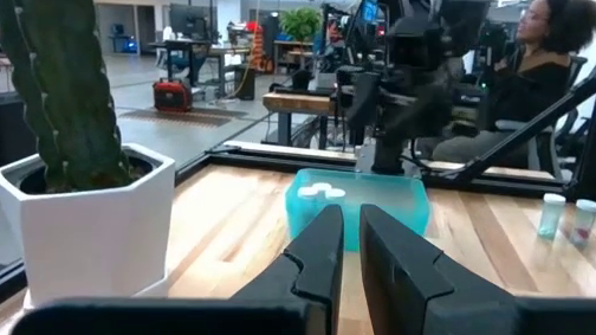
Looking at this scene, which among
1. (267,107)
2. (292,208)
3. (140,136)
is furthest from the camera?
(140,136)

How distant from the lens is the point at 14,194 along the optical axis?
29.9cm

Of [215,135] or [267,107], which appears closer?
[267,107]

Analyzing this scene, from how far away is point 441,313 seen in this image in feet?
0.18

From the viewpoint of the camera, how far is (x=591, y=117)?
0.63 meters

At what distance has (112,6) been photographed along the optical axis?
16.551 feet

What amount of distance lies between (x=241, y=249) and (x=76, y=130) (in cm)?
24.6

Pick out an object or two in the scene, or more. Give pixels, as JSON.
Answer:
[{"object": "person", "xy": [544, 37]}]

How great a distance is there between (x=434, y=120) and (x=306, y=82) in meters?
1.74

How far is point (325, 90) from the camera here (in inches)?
80.59

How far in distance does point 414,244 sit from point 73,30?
0.32 metres

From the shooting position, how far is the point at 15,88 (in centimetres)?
30.6

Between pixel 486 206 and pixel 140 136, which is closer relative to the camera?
pixel 486 206

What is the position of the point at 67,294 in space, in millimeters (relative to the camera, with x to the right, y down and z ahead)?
(-195, 107, 339)

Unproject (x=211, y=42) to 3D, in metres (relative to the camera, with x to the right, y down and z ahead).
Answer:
(-1.123, -1.636, 5.018)

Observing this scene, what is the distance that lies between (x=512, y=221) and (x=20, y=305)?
64.3cm

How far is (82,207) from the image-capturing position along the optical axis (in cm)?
30.7

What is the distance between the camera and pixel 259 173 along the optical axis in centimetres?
77.4
